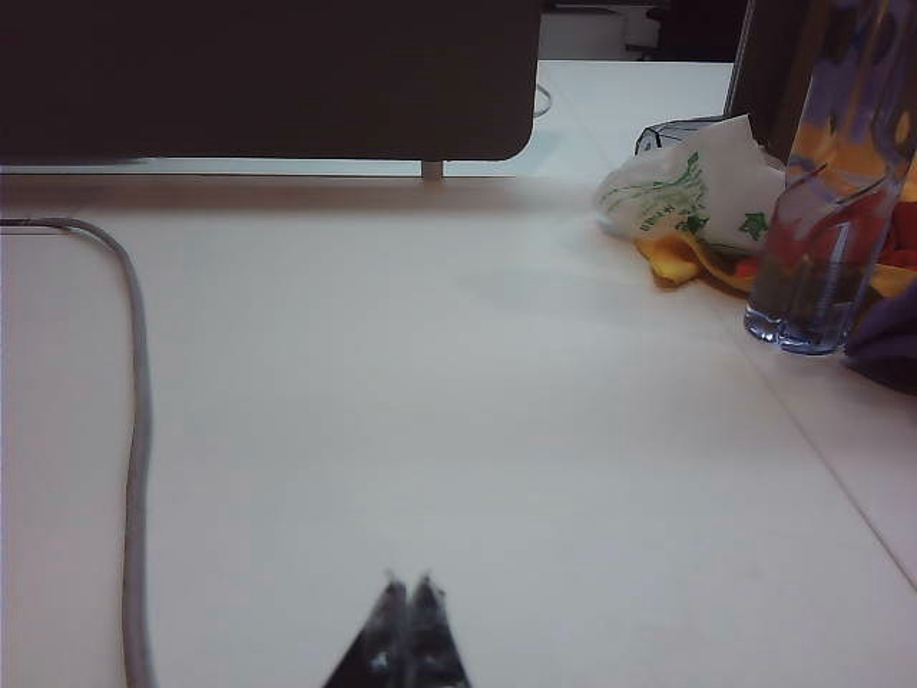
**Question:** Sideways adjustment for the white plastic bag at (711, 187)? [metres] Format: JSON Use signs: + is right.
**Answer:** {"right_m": 0.167}

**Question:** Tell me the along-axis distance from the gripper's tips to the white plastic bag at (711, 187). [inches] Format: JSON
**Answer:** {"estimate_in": 14.7}

